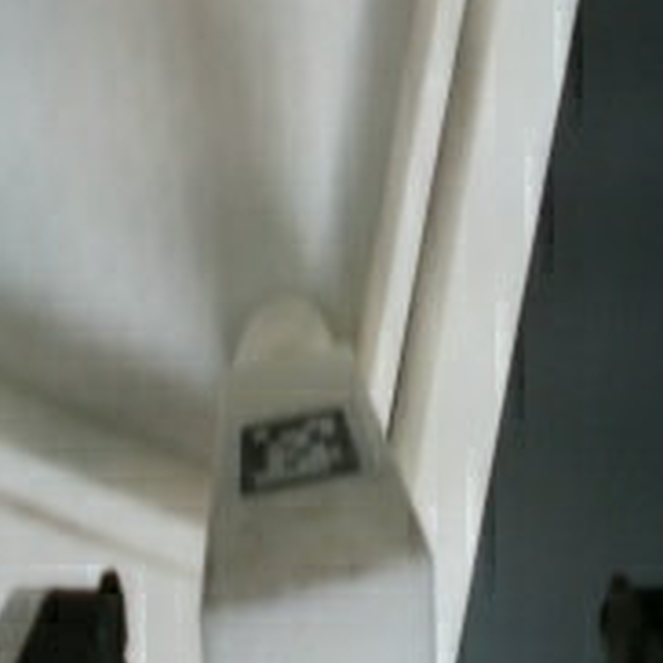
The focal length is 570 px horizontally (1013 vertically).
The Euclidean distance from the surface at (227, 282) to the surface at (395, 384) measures 5 centimetres.
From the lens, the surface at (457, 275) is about 15 centimetres away.
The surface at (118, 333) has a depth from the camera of 17 centimetres.
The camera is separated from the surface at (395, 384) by 15 centimetres.
